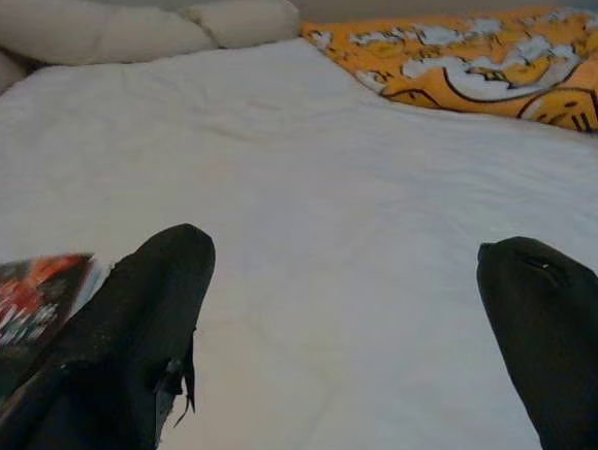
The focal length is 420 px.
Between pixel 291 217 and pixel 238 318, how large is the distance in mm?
145

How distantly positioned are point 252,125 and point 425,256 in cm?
38.6

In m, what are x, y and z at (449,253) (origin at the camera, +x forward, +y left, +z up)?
(0.391, -0.141, -0.027)

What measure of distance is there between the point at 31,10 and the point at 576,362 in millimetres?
1210

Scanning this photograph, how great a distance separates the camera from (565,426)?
0.068 m

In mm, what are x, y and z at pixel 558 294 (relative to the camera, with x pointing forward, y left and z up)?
(72, -45, -12)

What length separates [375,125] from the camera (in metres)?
0.643

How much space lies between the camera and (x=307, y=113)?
70.0 centimetres

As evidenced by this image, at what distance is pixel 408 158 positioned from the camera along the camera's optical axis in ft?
1.796

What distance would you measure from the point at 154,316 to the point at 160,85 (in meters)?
0.890

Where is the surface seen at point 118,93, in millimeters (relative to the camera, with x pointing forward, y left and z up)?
(840, 357, 260)

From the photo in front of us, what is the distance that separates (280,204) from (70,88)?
2.177 feet

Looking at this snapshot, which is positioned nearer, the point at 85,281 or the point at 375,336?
the point at 375,336

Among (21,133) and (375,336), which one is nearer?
(375,336)

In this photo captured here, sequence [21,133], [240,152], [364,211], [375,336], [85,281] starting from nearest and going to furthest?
[375,336]
[85,281]
[364,211]
[240,152]
[21,133]

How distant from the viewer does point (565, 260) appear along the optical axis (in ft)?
0.259

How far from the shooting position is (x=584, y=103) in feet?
1.839

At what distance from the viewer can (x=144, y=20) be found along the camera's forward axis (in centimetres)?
104.4

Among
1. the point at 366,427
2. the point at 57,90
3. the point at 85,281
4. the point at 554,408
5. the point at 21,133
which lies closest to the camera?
the point at 554,408

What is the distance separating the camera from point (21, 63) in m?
1.031

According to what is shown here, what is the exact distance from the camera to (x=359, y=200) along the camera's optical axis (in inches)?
18.68

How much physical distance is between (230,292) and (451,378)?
187 millimetres
